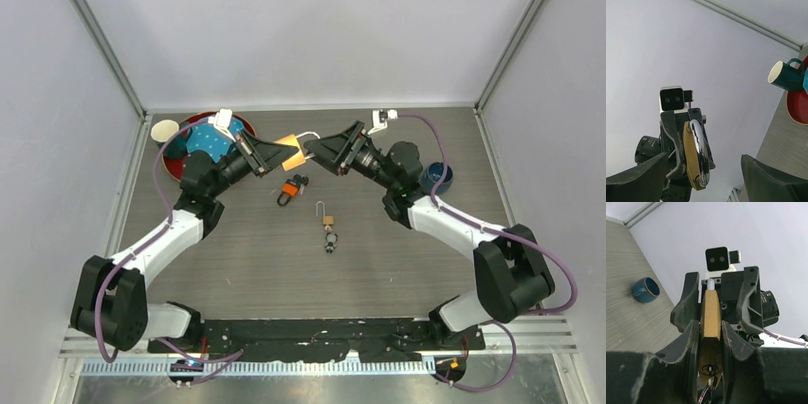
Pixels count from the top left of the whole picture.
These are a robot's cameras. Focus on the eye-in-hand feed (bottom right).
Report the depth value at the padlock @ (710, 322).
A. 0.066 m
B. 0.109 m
B. 0.109 m
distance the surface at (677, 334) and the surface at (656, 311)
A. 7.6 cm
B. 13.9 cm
B. 13.9 cm
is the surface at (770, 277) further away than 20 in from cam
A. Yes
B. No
A. Yes
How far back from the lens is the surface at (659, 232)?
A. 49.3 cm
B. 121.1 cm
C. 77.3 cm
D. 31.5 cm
C. 77.3 cm
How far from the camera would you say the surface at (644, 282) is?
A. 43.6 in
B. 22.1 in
B. 22.1 in
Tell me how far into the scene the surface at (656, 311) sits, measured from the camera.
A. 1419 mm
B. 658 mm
B. 658 mm
